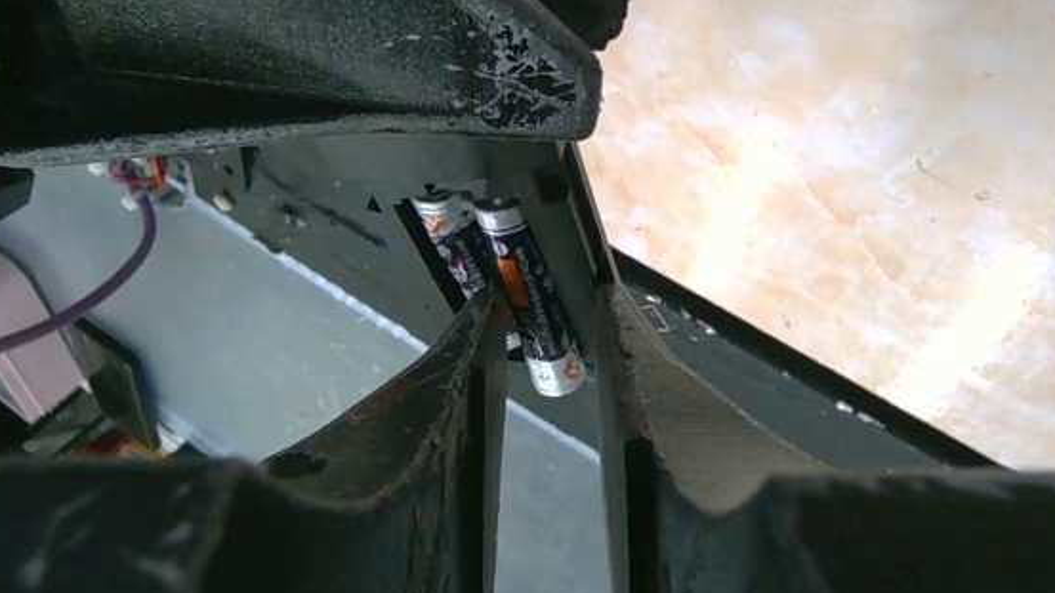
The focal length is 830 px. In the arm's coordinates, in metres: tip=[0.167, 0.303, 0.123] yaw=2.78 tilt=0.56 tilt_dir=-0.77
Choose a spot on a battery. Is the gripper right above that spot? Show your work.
Battery: at (554, 363)
Going straight down, the gripper lands at: (552, 296)
Offset right in the image ≈ 0.003 m
Offset up in the image ≈ -0.013 m
Image right, in the arm's axes = (cos(yaw), sin(yaw)) = (cos(2.78), sin(2.78)) = (-0.935, 0.354)
Image up, in the arm's axes = (-sin(yaw), cos(yaw)) = (-0.354, -0.935)
Move = offset right * image right + offset up * image up = 0.003 * (-0.935, 0.354) + (-0.013) * (-0.354, -0.935) = (0.002, 0.013) m
Target = tip + move = (0.167, 0.303) + (0.002, 0.013) = (0.169, 0.316) m
Length of the move = sqrt(0.002^2 + 0.013^2) = 0.013 m
Lined up (within 0.02 m)? 0.013 < 0.02, so yes
